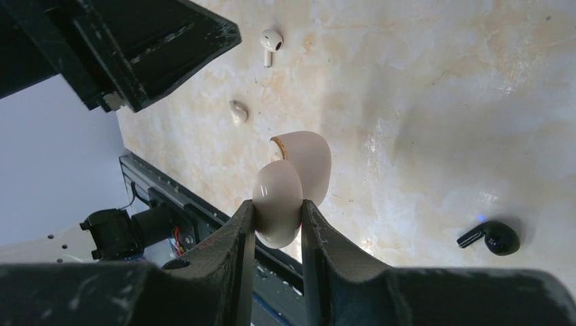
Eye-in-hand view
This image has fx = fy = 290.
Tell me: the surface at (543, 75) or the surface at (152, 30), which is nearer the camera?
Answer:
The surface at (543, 75)
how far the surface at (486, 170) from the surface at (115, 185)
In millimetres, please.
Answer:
821 millimeters
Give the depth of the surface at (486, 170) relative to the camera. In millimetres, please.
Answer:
155 millimeters
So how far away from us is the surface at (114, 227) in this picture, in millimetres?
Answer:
463 millimeters
